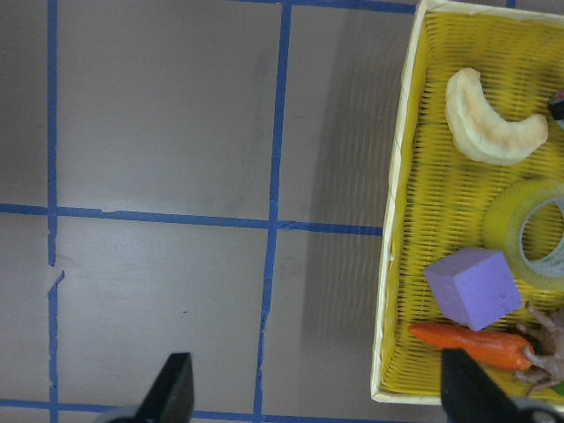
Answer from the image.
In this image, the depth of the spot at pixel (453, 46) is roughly 41 centimeters.
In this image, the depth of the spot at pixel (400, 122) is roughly 38 centimeters.
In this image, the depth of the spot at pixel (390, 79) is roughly 43 centimeters.
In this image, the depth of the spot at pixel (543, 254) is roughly 46 centimeters.
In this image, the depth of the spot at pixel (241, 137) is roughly 44 centimeters.
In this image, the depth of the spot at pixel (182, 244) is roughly 46 centimeters.
